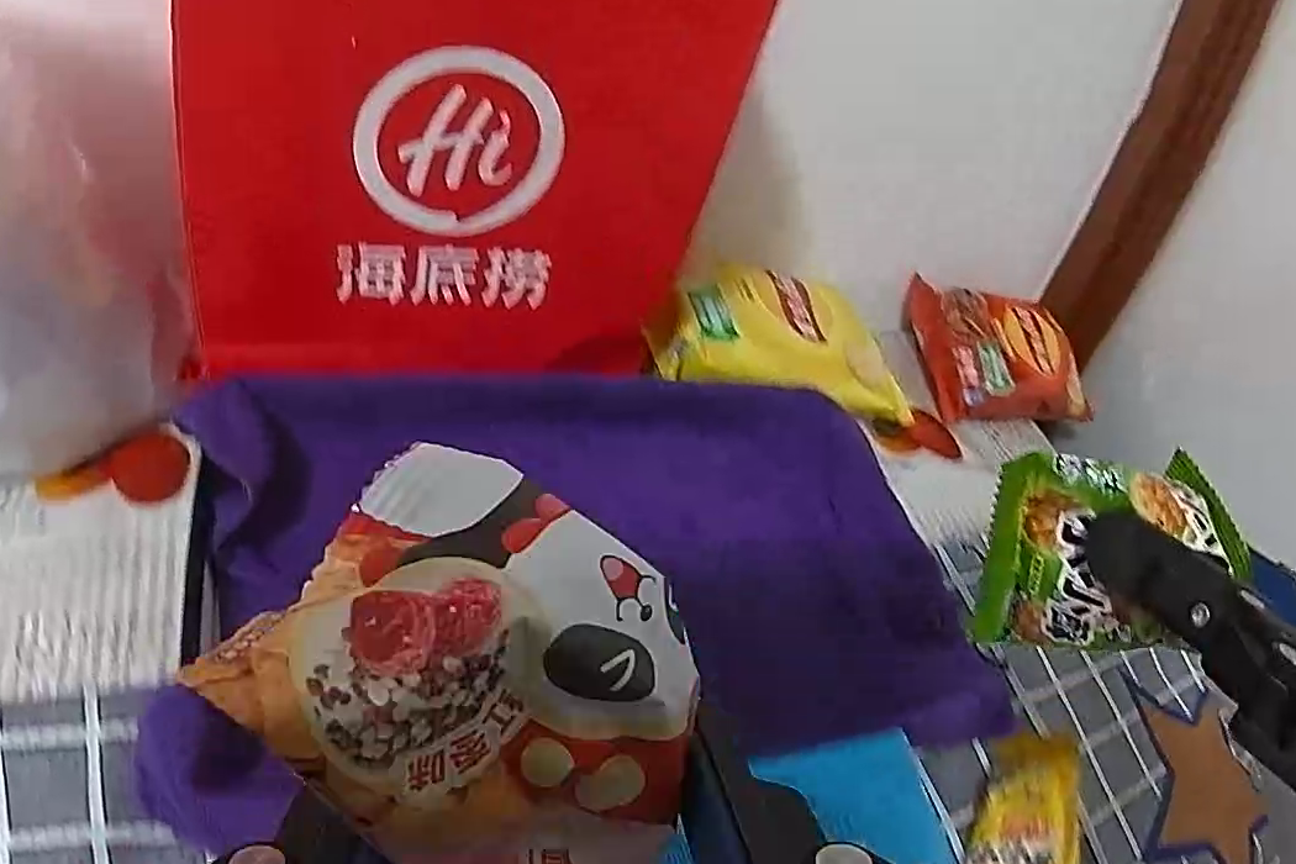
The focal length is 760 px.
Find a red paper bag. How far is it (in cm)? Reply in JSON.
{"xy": [461, 89], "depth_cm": 25.3}
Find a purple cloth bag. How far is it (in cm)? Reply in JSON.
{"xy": [817, 607], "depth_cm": 35.1}
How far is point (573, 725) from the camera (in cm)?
8.4
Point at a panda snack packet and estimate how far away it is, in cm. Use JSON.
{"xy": [481, 680], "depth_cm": 7.6}
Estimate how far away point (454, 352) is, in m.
0.355
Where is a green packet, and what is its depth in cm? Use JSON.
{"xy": [1037, 591], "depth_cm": 16.5}
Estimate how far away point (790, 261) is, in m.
0.501
